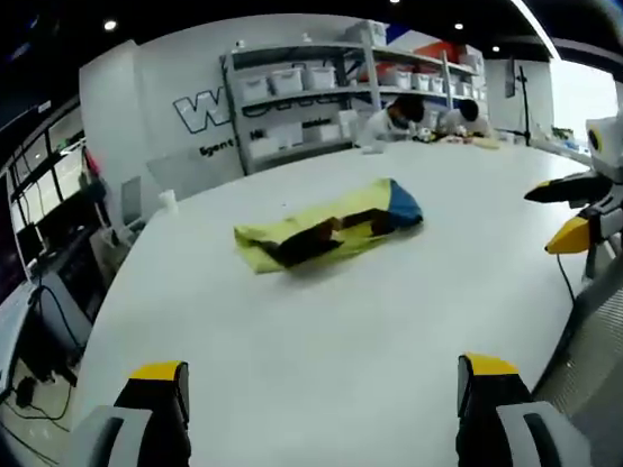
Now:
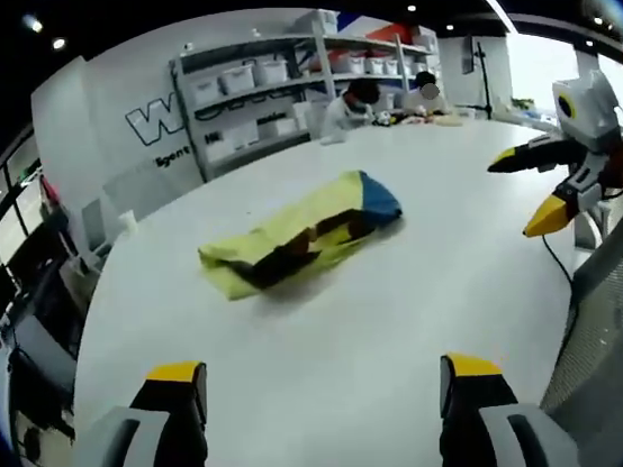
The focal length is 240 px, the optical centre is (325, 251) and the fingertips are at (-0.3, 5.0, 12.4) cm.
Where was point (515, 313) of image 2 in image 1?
[520, 320]
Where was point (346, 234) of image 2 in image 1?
[369, 230]
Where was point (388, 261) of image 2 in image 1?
[408, 259]
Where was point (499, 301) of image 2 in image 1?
[506, 307]
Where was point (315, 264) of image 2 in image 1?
[338, 252]
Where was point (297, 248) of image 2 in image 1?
[321, 234]
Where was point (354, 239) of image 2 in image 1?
[376, 235]
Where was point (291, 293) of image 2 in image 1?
[314, 274]
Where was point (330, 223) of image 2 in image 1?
[355, 219]
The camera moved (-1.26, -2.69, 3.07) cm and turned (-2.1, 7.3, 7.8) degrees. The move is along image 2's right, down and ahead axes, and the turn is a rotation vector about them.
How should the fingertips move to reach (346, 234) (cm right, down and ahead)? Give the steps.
Same point in image 1: (369, 230)
Lens distortion: small
Corrected for the turn = (369, 230) rotated by (2.1, -7.3, -7.8) degrees = (334, 218)
Shift in y = 218 - 234 = -16 px
Pixels from centre = 218 - 251 = -33 px
Depth = (focal length * move down - pixels from centre * move ahead) / shift = (240 * (-2.69) - (-33) * 3.07) / (-16) = (-645.6 - (-101.31)) / (-16) = -544.29 / (-16) = 34.0 cm
Right of the camera = (x - centre x) * depth / focal length = (346 - 325) * 34.0 / 240 = 3.0 cm
Down from the camera = (y - centre y) * depth / focal length = (234 - 251) * 34.0 / 240 = -2.4 cm
From the fingertips = (right, down, depth) - fingertips = (3.0, -2.4, 34.0) - (-0.3, 5.0, 12.4) = (3.3, -7.4, 21.6) cm
Between the fingers? no
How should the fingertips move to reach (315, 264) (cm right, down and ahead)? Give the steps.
Same point in image 1: (338, 252)
Lens distortion: small
Corrected for the turn = (338, 252) rotated by (2.1, -7.3, -7.8) degrees = (307, 244)
Shift in y = 244 - 264 = -20 px
Pixels from centre = 244 - 251 = -7 px
Depth = (focal length * move down - pixels from centre * move ahead) / shift = (240 * (-2.69) - (-7) * 3.07) / (-20) = (-645.6 - (-21.49)) / (-20) = -624.11 / (-20) = 31.2 cm
Right of the camera = (x - centre x) * depth / focal length = (315 - 325) * 31.2 / 240 = -1.3 cm
Down from the camera = (y - centre y) * depth / focal length = (264 - 251) * 31.2 / 240 = 1.7 cm
From the fingertips = (right, down, depth) - fingertips = (-1.3, 1.7, 31.2) - (-0.3, 5.0, 12.4) = (-1.0, -3.3, 18.8) cm
Between the fingers? no
